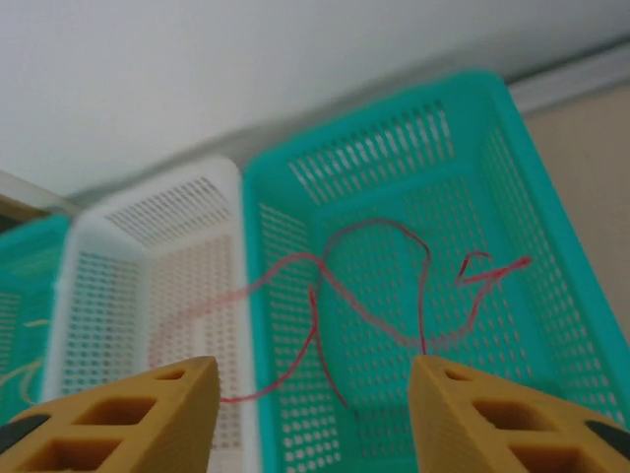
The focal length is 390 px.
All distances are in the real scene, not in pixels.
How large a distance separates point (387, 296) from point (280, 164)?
0.179 metres

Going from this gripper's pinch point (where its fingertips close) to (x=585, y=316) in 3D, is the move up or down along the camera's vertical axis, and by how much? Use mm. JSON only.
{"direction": "down", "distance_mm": 21}

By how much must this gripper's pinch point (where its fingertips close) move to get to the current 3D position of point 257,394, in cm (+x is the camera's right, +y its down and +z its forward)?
(-4.7, 9.9, 22.7)

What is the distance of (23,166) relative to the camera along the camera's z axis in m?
0.572

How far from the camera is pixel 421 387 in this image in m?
0.086

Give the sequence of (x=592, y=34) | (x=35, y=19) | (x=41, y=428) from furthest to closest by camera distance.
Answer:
(x=592, y=34) → (x=35, y=19) → (x=41, y=428)

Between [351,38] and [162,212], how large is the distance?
310mm

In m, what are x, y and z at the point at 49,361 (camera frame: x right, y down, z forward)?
(-0.298, 0.144, 0.436)

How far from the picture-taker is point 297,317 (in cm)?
39.1

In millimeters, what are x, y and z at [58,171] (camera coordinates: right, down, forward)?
(-393, -96, 595)

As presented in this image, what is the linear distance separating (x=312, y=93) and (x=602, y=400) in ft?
1.357

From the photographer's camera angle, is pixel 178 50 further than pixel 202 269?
No

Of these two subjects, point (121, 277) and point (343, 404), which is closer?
point (343, 404)

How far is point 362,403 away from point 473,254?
0.184 meters

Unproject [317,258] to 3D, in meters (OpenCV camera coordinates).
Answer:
(0.006, 0.029, 0.453)

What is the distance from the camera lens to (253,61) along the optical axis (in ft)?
1.408

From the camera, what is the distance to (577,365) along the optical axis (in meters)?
0.282

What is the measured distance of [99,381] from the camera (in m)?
0.465

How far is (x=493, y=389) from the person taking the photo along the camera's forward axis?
74 millimetres

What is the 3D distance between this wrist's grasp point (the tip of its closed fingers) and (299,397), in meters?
0.279

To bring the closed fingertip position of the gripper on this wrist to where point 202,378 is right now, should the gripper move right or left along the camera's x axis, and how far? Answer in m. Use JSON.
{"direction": "left", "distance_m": 0.024}

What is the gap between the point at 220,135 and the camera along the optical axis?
21.42 inches

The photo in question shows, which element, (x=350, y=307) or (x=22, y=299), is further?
(x=22, y=299)

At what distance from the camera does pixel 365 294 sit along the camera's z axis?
418 mm

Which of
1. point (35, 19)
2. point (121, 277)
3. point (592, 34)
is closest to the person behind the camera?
point (35, 19)

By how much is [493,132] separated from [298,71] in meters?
0.229

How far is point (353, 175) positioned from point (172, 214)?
243 mm
